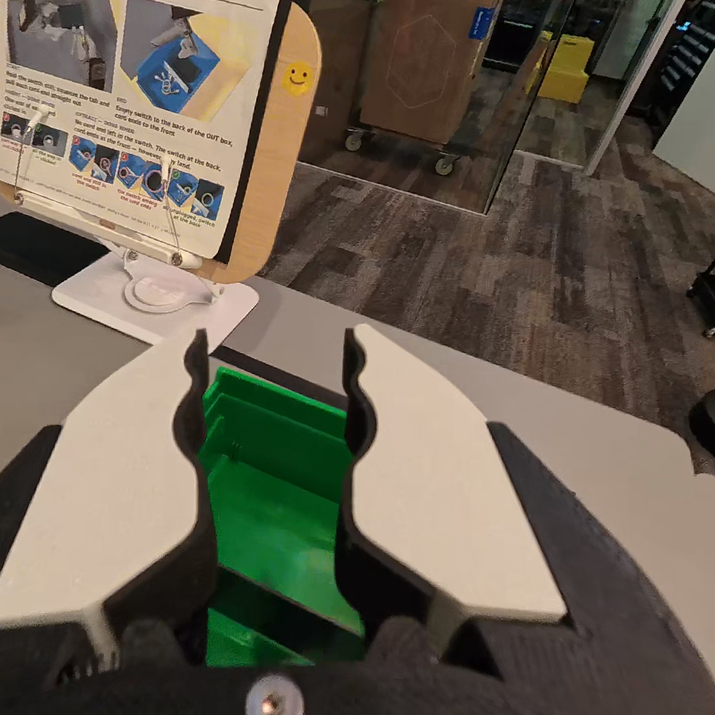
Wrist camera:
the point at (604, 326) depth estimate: 2.204 meters
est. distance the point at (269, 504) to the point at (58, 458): 0.372 meters
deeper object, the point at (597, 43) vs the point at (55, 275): the point at (597, 43)
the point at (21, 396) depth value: 0.451 meters
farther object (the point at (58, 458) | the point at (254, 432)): the point at (254, 432)
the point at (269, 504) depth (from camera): 0.432 meters
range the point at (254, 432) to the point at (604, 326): 2.077 meters
